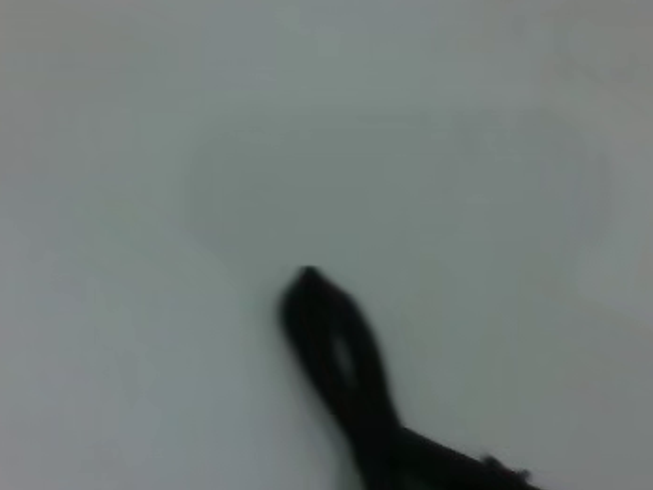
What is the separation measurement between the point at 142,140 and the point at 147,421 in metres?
0.075

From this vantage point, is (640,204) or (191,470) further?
(640,204)

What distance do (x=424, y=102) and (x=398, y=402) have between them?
85mm

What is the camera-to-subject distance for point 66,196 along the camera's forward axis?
26.6 centimetres

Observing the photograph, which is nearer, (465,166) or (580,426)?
(580,426)

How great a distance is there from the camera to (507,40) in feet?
0.990

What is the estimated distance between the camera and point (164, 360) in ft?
0.795

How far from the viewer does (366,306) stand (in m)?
0.253

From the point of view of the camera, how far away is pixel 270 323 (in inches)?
9.80

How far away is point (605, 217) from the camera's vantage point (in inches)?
10.64

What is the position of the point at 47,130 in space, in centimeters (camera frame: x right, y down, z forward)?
(-6.8, -2.8, 27.7)

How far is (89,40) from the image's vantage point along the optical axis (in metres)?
0.295

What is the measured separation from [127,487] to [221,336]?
3.9 centimetres

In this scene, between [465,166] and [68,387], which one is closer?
[68,387]

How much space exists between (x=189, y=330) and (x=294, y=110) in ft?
0.223

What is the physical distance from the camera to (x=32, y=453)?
229mm

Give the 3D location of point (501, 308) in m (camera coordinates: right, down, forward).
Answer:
(0.039, 0.014, 0.254)

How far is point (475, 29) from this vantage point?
11.97 inches

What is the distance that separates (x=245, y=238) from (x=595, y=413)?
0.086 m

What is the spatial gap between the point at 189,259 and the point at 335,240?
0.034 metres

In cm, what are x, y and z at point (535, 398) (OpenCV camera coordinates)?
(4.4, 3.2, 24.2)
